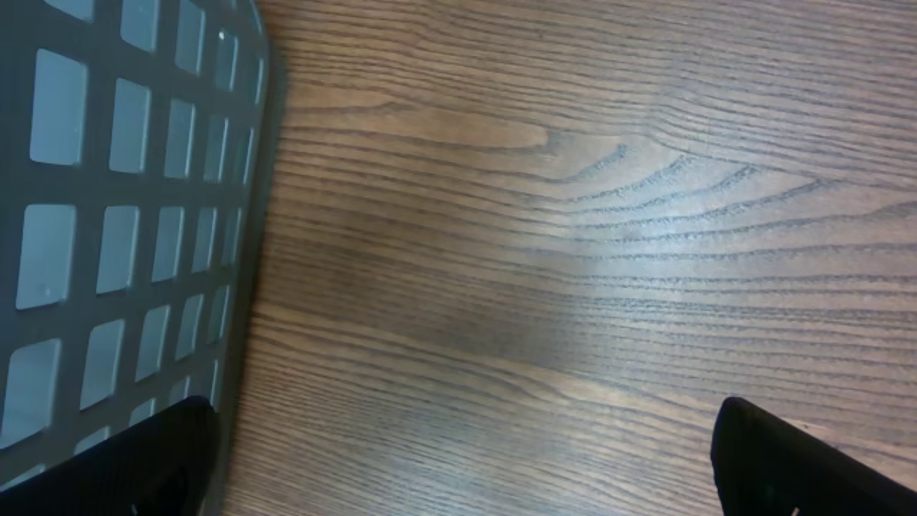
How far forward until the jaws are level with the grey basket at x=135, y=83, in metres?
0.075
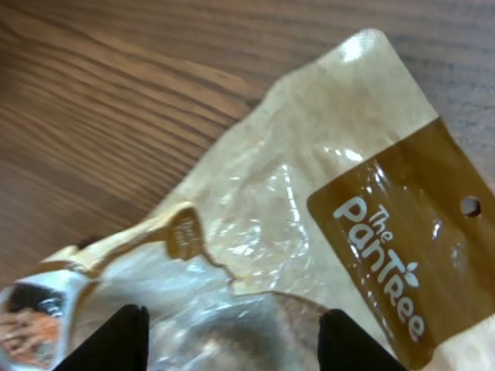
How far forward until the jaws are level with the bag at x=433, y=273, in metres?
0.060
